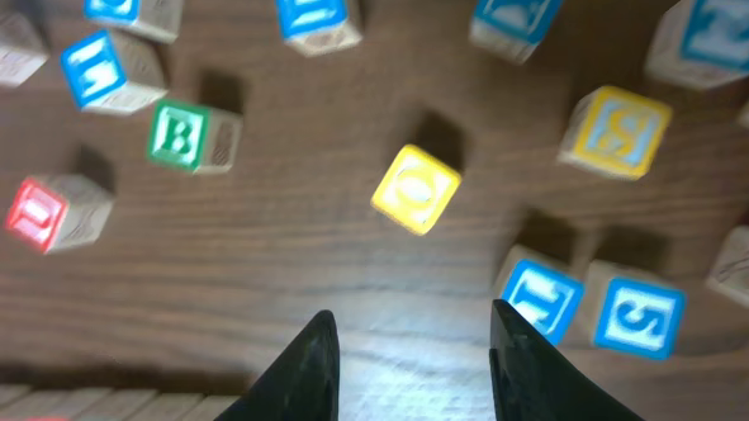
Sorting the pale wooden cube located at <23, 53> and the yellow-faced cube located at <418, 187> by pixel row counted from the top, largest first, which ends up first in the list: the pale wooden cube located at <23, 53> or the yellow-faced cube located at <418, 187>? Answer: the yellow-faced cube
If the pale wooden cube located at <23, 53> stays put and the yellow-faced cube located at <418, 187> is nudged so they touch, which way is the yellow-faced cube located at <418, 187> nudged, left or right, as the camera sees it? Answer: left
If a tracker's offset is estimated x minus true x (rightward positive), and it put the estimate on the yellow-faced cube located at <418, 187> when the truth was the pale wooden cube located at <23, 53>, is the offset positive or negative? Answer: positive
